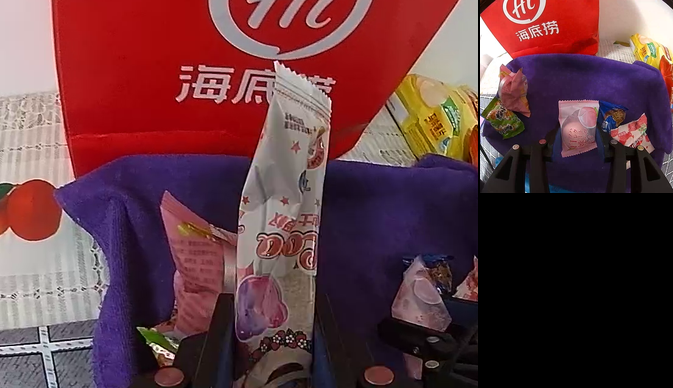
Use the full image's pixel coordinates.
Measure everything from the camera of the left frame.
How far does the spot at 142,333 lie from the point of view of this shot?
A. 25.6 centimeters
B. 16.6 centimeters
B. 16.6 centimeters
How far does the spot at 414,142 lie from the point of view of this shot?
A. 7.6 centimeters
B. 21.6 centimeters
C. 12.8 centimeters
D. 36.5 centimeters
D. 36.5 centimeters
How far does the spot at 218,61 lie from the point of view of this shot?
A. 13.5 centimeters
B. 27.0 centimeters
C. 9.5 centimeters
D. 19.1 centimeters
D. 19.1 centimeters
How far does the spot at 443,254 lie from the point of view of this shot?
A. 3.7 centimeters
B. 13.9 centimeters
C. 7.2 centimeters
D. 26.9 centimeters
D. 26.9 centimeters
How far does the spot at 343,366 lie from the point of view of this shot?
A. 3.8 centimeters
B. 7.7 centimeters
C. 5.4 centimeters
B. 7.7 centimeters
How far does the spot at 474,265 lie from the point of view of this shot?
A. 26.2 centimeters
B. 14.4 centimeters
A. 26.2 centimeters
